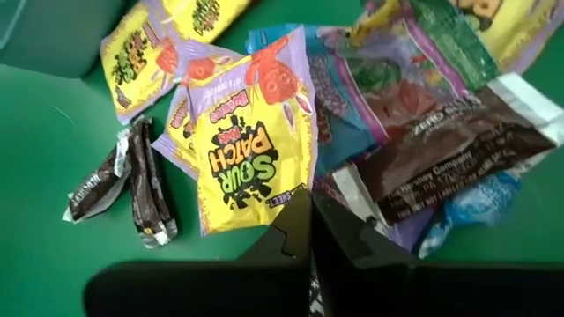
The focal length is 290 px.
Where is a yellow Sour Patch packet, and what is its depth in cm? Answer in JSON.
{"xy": [256, 130], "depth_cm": 12.3}
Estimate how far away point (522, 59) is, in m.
0.114
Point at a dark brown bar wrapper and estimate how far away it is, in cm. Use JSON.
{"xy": [467, 142], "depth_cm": 9.9}
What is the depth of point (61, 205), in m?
0.240
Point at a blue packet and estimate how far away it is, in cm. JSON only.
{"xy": [345, 139], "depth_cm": 12.6}
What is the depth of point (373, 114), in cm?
12.2
